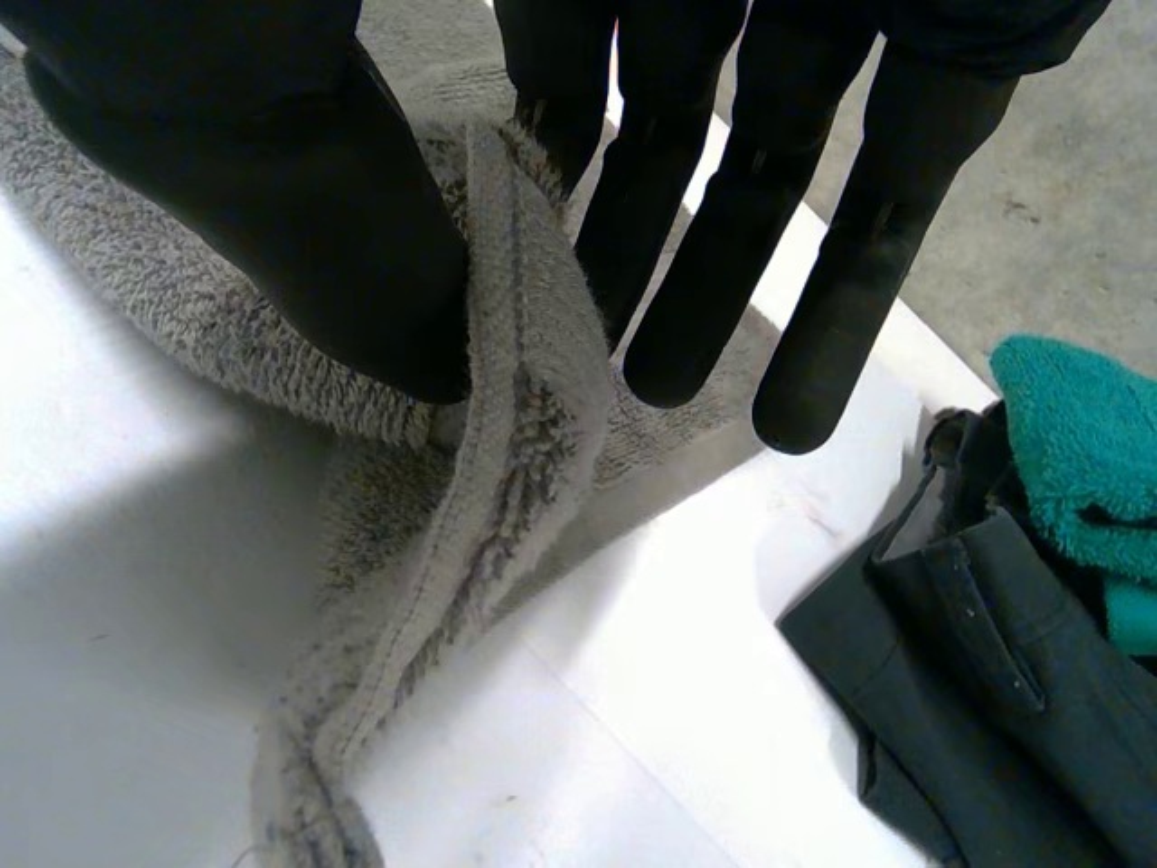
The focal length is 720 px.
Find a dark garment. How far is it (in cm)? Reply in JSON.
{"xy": [1015, 722], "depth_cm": 21.9}
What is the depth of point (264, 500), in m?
0.165
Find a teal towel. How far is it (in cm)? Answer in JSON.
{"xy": [1081, 415], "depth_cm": 27.2}
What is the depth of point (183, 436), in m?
0.163
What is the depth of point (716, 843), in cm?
18.6
